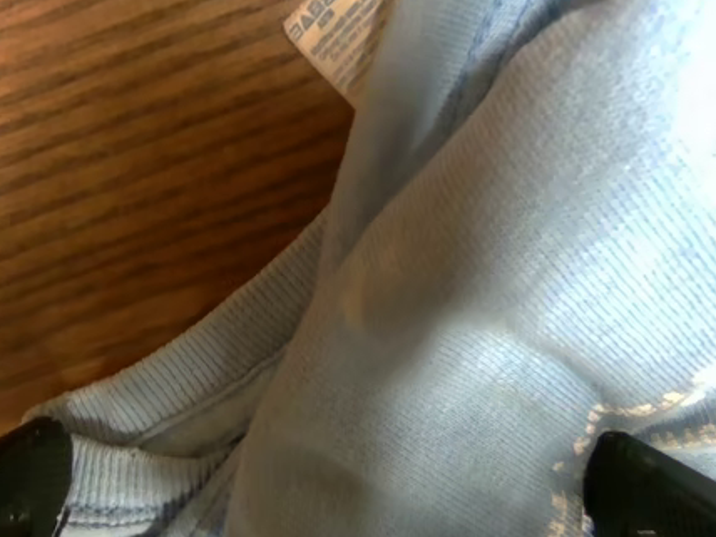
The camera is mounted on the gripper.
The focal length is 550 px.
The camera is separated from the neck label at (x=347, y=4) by 3.3 inches.
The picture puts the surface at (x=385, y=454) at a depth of 3.2 inches.
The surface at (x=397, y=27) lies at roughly 3.2 inches from the camera.
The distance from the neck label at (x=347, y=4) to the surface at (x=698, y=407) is 3.3 inches.
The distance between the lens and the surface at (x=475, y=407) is 3.2 inches.
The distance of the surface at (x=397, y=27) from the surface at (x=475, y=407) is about 2.3 inches.
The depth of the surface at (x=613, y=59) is 2.9 inches.
